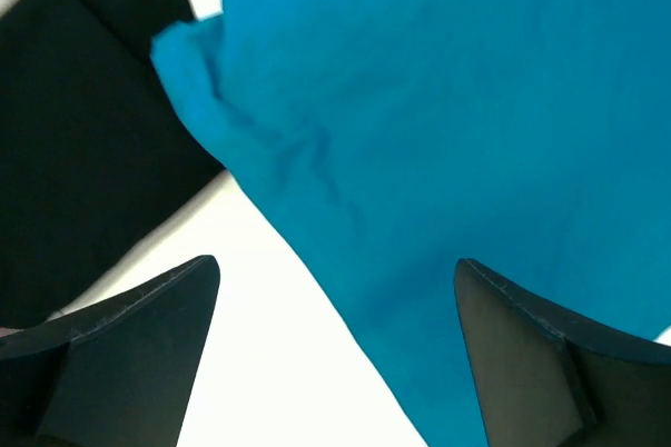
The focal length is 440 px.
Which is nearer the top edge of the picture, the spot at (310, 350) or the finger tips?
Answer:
the finger tips
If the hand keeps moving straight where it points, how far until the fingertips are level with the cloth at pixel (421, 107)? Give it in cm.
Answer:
20.7 cm
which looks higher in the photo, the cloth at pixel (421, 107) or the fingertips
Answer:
the cloth at pixel (421, 107)
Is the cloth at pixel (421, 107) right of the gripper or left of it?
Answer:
right
